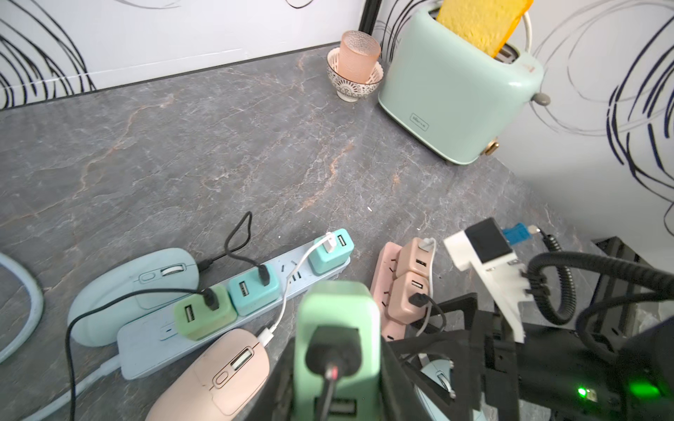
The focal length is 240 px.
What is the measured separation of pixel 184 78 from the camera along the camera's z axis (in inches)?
16.52

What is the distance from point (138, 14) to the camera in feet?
1.191

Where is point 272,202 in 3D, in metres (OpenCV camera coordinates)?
(-0.089, -0.013, 0.338)

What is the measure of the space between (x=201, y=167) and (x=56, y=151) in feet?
0.564

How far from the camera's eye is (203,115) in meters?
0.388

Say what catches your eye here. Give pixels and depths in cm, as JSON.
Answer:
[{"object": "toaster", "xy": [449, 98], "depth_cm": 38.7}, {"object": "green charger", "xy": [337, 313], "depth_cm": 7.3}, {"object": "worktop", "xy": [218, 145], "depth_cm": 36.5}, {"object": "bowl", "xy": [350, 91], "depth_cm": 44.6}, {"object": "pink cup", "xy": [359, 55], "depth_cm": 41.5}]

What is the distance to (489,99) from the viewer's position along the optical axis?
1.161 feet

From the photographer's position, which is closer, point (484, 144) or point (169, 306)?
point (169, 306)

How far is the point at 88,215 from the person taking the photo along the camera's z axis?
275 mm

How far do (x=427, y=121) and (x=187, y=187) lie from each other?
402 millimetres

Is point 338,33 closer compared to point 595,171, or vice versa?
point 595,171

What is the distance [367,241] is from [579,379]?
8.96 inches

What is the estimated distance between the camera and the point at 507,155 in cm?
54.6

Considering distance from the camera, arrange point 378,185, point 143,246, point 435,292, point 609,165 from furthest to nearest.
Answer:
point 609,165 > point 378,185 > point 435,292 > point 143,246

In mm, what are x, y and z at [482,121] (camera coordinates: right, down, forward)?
(237, -136, 380)

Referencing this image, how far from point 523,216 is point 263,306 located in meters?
0.478

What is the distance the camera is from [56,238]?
257mm

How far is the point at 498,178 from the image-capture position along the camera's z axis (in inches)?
18.91
